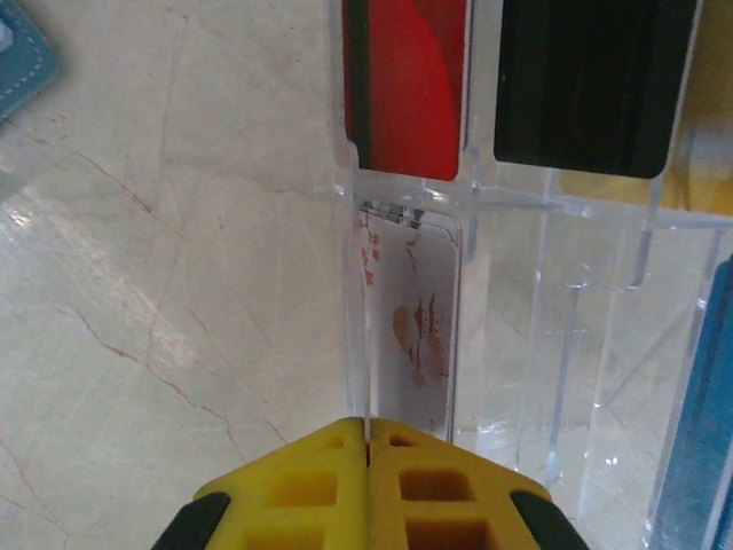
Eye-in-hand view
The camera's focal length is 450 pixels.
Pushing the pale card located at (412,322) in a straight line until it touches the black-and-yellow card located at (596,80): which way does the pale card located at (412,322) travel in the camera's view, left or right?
Right
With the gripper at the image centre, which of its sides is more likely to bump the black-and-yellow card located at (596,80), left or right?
Right
